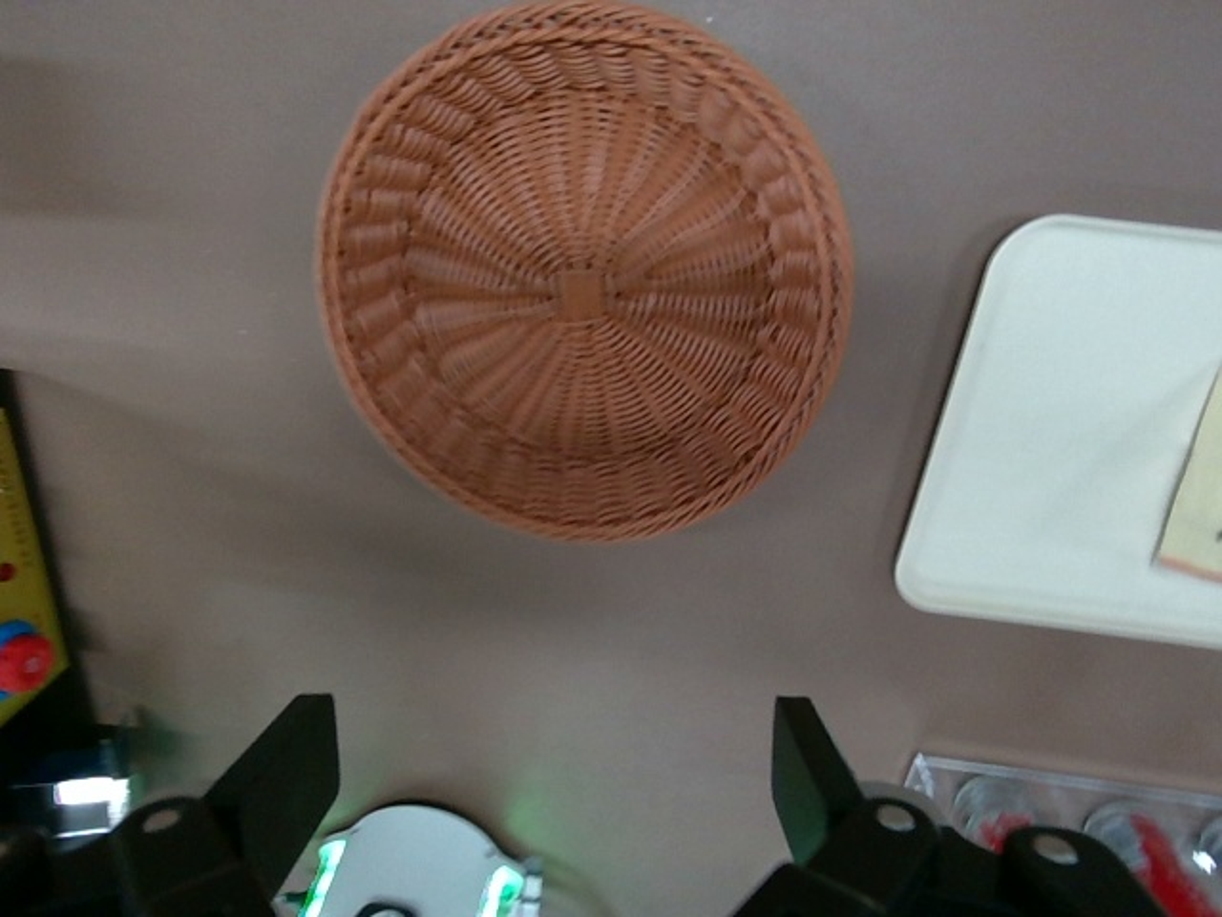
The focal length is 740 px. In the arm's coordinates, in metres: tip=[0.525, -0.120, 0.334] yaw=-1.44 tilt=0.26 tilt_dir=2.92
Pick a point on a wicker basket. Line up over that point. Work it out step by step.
Wicker basket: at (587, 258)
Where the gripper would land: (640, 345)
Offset right in the image: about -0.033 m
Offset up in the image: about 0.052 m
Image right, in the arm's axes = (cos(yaw), sin(yaw)) = (cos(-1.44), sin(-1.44)) = (0.130, -0.991)
Image up, in the arm's axes = (-sin(yaw), cos(yaw)) = (0.991, 0.130)
Move = offset right * image right + offset up * image up = -0.033 * (0.130, -0.991) + 0.052 * (0.991, 0.130) = (0.047, 0.039) m
Goal = tip + move = (0.525, -0.120) + (0.047, 0.039) = (0.572, -0.081) m
Length of the move = sqrt(0.047^2 + 0.039^2) = 0.061 m
Already lined up (within 0.02 m)? 0.061 >= 0.02, so no
